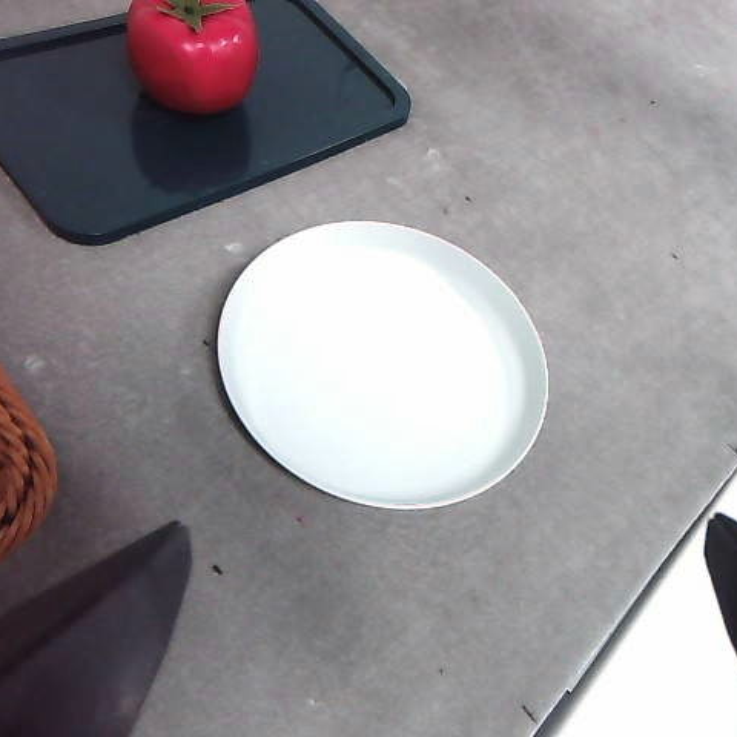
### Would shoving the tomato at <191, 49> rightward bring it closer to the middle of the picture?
yes

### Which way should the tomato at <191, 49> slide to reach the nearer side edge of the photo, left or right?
left

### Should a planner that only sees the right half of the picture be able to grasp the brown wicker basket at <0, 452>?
no

